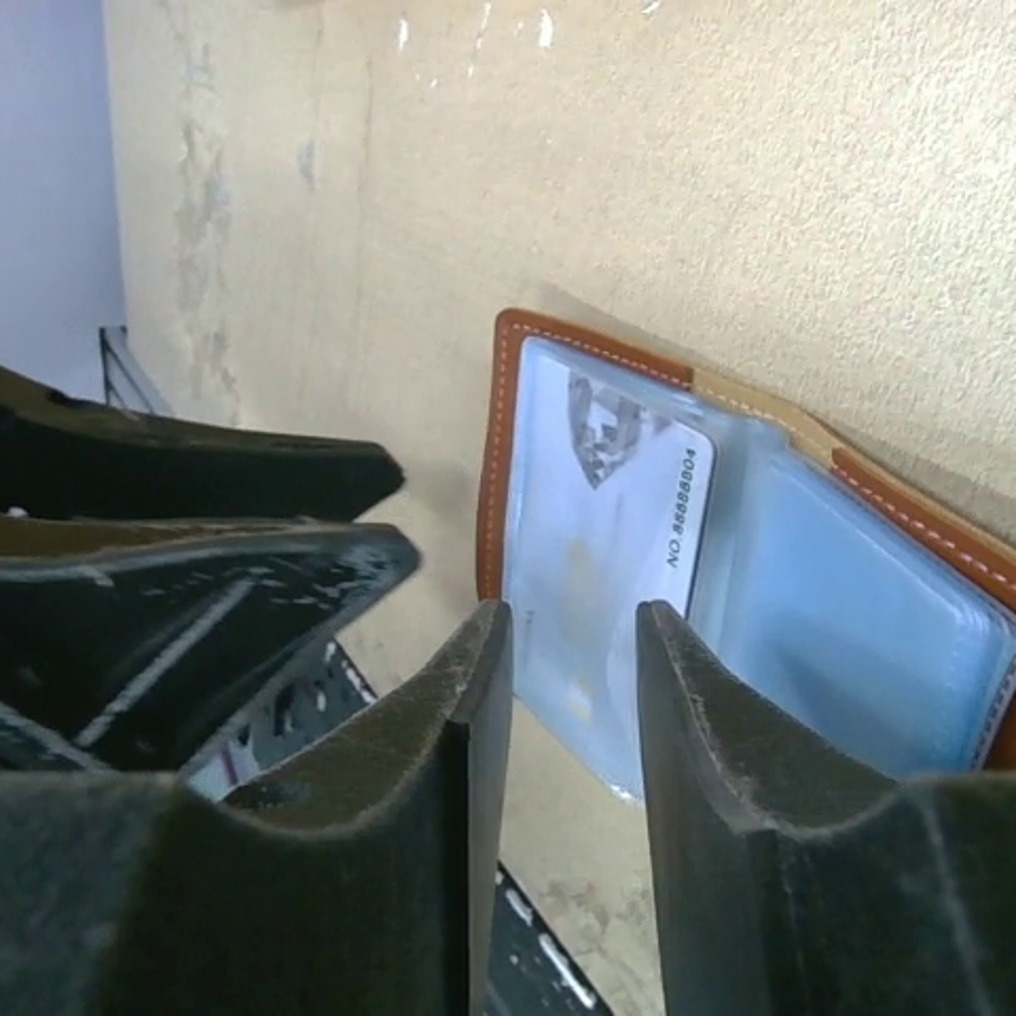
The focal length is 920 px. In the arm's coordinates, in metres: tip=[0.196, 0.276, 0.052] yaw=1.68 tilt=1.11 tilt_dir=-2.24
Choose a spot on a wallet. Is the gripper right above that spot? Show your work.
Wallet: at (674, 492)
Where the gripper would land: (717, 585)
Gap right in the image ≈ -0.010 m
Gap up in the image ≈ 0.016 m
Image right, in the arm's axes = (cos(yaw), sin(yaw)) = (cos(1.68), sin(1.68)) = (-0.109, 0.994)
Image up, in the arm's axes = (-sin(yaw), cos(yaw)) = (-0.994, -0.109)
Move = gap right × image right + gap up × image up = -0.010 × (-0.109, 0.994) + 0.016 × (-0.994, -0.109) = (-0.015, -0.012) m
Goal = tip + move = (0.196, 0.276) + (-0.015, -0.012) = (0.181, 0.264) m
Distance to move = √((-0.015)² + (-0.012)²) = 0.019 m
Lined up (within 0.02 m)? 0.019 < 0.02, so yes
